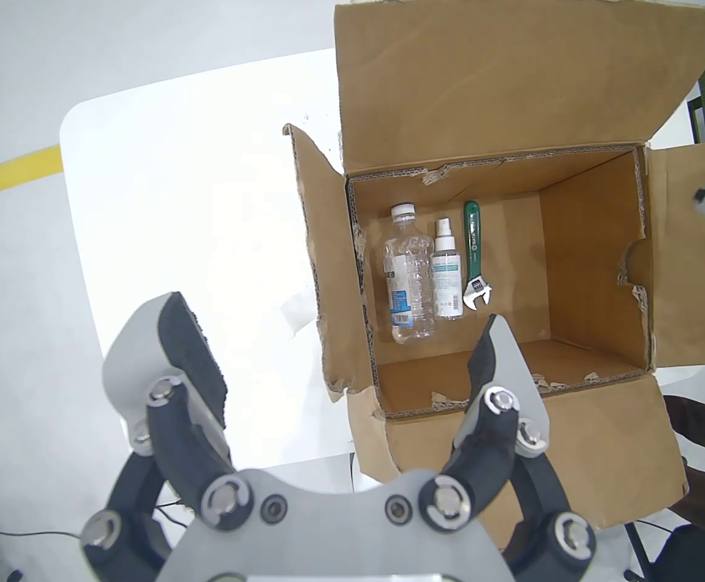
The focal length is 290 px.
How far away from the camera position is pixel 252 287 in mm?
423

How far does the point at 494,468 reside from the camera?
2.73 inches

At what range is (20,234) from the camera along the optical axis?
47.2cm

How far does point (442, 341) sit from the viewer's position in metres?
0.445

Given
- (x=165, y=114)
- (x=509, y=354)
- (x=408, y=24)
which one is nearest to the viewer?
(x=509, y=354)

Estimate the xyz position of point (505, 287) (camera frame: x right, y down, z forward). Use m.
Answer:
(0.229, -0.005, 0.446)

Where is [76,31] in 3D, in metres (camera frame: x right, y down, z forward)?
(-0.451, -0.429, 0.420)

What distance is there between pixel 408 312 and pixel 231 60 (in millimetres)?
453

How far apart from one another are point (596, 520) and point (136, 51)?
821 mm

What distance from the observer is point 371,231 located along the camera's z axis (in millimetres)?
432

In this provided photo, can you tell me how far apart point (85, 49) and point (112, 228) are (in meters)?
0.309

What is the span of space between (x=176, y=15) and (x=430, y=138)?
482mm

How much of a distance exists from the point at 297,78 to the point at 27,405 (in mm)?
778

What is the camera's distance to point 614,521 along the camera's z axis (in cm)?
24.2

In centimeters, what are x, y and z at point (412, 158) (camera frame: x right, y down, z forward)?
(5.5, -12.1, 27.4)

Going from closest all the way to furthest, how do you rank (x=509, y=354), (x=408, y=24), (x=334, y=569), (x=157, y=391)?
(x=334, y=569) < (x=157, y=391) < (x=509, y=354) < (x=408, y=24)

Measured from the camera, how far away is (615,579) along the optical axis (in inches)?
45.50

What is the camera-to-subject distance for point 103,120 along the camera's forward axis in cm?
39.9

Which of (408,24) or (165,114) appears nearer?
(408,24)

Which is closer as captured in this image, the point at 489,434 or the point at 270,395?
the point at 489,434

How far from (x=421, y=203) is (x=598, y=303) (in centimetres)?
26.0

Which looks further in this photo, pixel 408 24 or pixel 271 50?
pixel 271 50

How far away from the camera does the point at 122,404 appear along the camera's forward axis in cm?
7.7
